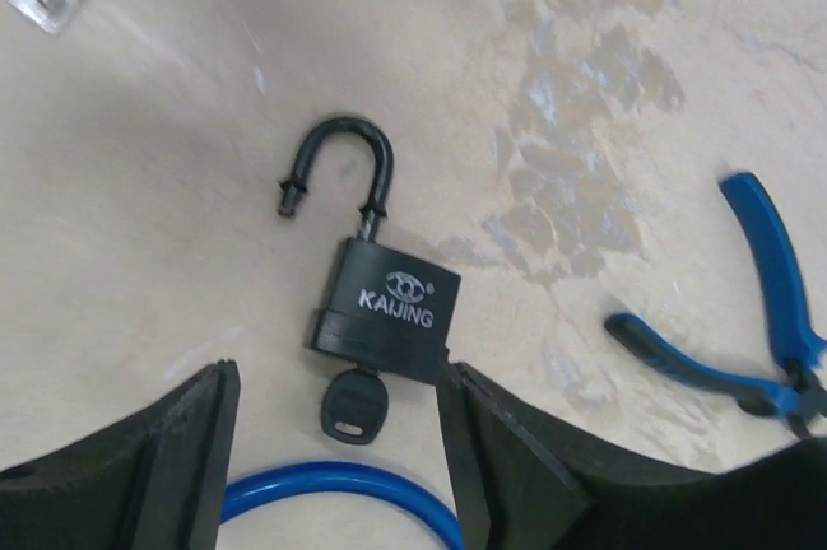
Scanning this photo from top to bottom, which do you reach first, the small black padlock @ (x=382, y=317) or the shackle @ (x=334, y=126)?
=> The shackle.
In top-left-origin pixel coordinates, would checking whether the y of the small black padlock @ (x=382, y=317) exceeds the y of the shackle @ (x=334, y=126) return true?
=> Yes.
